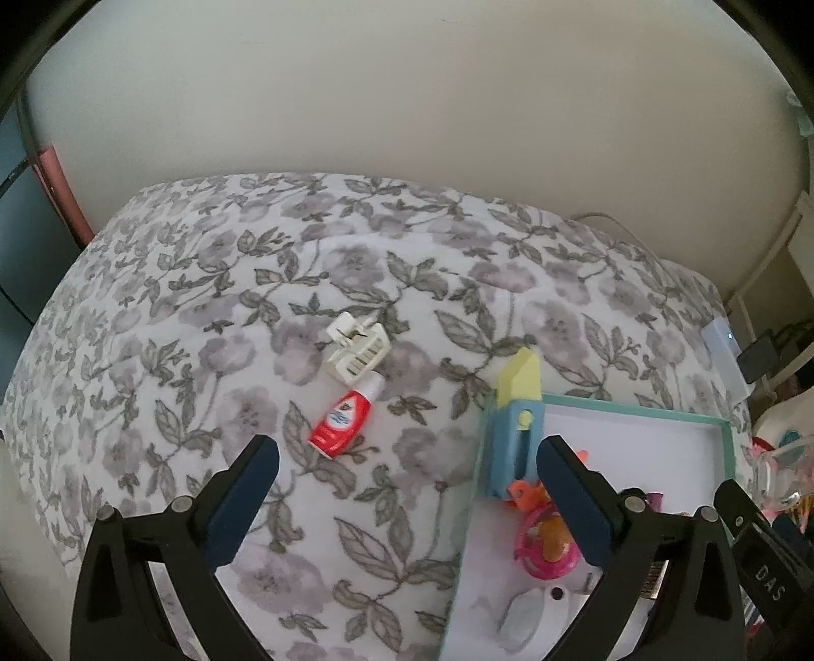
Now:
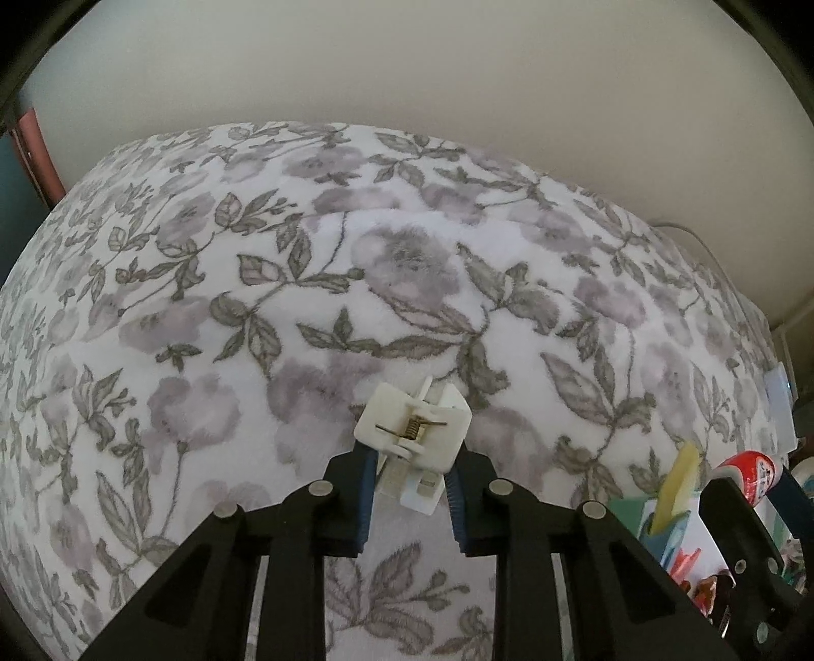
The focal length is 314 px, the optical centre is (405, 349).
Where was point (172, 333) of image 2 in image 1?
[216, 313]
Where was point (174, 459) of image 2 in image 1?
[213, 382]
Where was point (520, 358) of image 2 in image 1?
[419, 314]
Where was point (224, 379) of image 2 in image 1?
[247, 335]
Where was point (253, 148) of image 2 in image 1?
[260, 196]
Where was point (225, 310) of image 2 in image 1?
[248, 298]
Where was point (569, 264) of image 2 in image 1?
[468, 255]
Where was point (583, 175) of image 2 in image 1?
[508, 189]
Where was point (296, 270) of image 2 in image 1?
[290, 276]
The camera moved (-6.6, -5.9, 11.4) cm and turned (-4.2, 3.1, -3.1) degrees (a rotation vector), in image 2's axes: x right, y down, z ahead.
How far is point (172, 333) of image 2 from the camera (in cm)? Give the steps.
Match in image 1: (216, 313)
Lens distortion: too large to triangulate
Depth ≈ 15.4 cm
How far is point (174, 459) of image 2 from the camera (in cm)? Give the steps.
Match in image 1: (213, 382)
Lens distortion: too large to triangulate
Depth ≈ 12.9 cm
